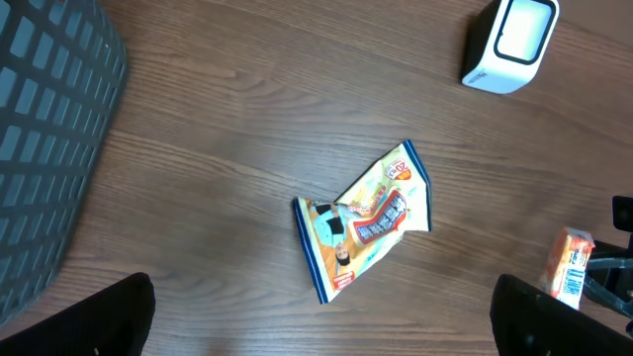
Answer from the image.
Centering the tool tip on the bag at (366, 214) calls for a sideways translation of 7 centimetres to the right.
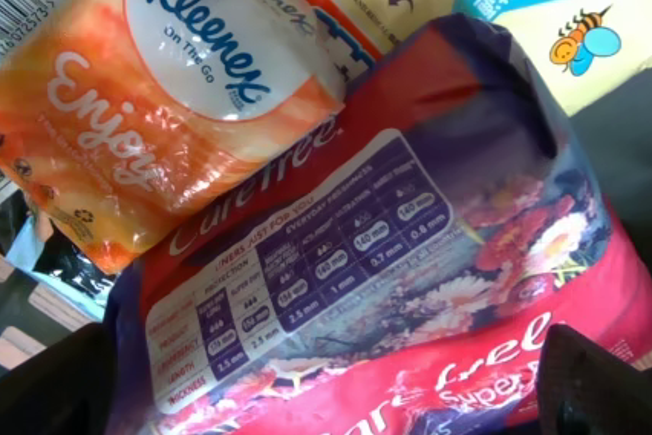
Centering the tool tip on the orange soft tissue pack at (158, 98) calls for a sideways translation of 3 centimetres to the left.
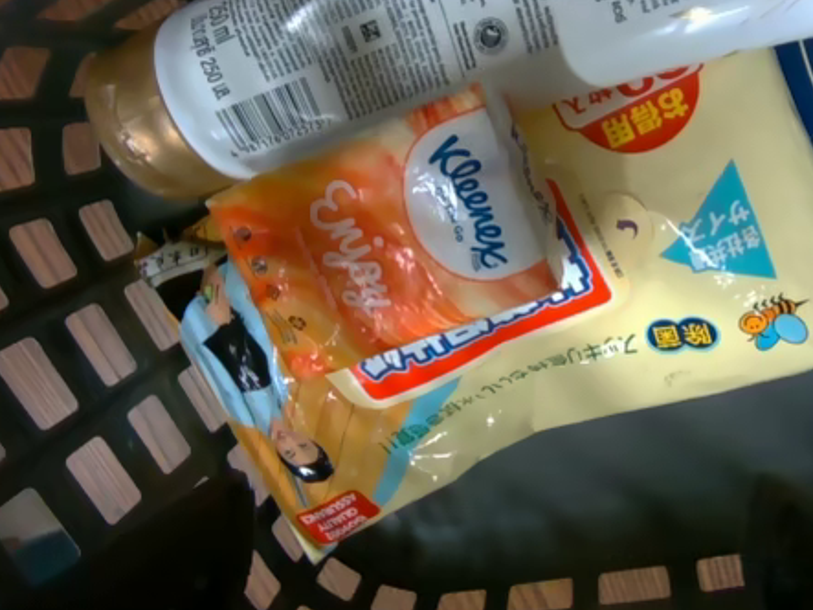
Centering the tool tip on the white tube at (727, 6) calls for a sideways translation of 6 centimetres to the right.
